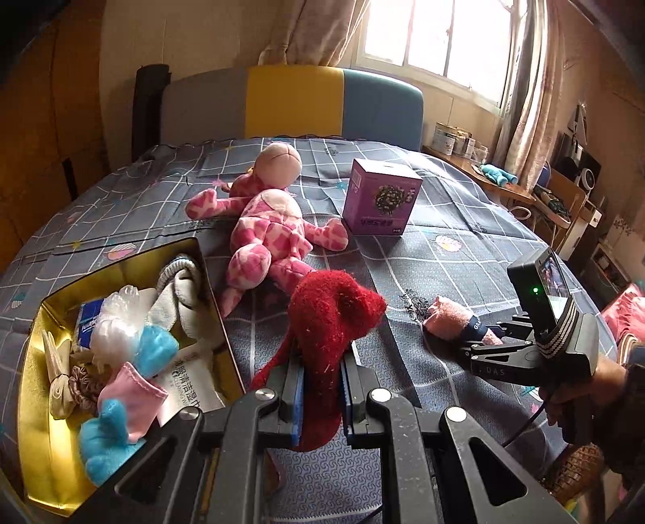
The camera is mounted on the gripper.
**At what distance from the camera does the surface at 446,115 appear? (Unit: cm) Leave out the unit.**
107.6

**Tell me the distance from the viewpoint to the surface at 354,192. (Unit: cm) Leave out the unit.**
37.6

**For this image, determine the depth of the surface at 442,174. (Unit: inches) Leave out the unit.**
26.5

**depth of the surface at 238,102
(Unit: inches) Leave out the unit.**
28.6

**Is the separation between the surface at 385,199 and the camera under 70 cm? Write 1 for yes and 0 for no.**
1

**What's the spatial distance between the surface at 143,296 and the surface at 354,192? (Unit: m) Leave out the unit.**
0.334

